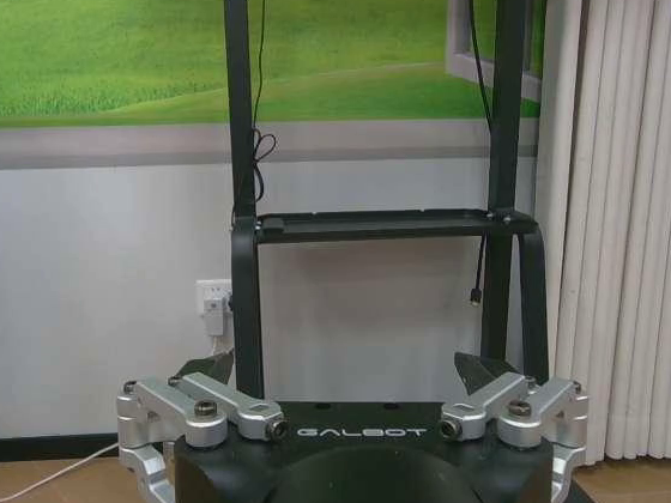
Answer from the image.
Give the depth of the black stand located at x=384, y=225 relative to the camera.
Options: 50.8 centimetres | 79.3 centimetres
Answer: 79.3 centimetres
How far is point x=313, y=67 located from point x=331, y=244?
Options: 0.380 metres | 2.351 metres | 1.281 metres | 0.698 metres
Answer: 0.380 metres
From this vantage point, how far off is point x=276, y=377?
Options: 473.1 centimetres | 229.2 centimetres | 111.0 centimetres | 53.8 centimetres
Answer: 111.0 centimetres
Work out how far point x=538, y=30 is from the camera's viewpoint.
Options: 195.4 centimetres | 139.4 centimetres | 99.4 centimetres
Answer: 99.4 centimetres
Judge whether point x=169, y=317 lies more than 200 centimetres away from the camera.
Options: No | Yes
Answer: No
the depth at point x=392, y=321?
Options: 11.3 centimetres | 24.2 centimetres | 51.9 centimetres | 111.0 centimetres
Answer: 111.0 centimetres
